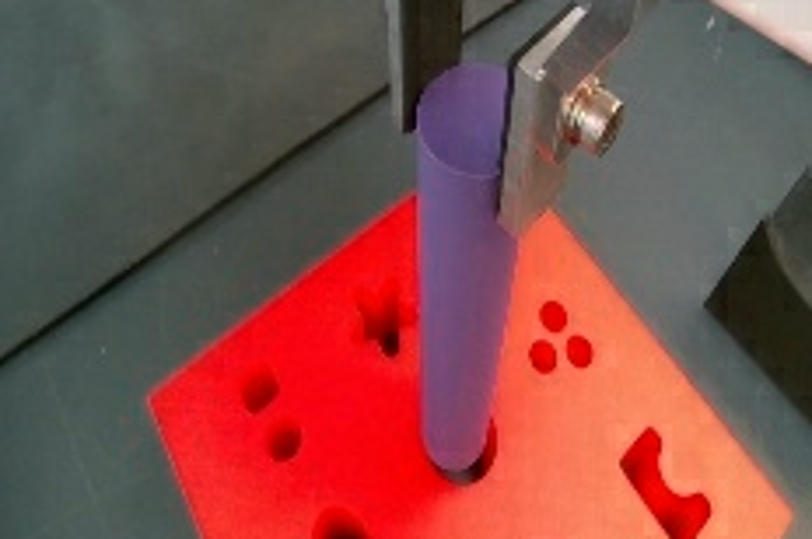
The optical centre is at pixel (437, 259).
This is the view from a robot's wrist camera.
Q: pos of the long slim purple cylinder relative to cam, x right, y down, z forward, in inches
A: (0.3, 0.0, 6.1)
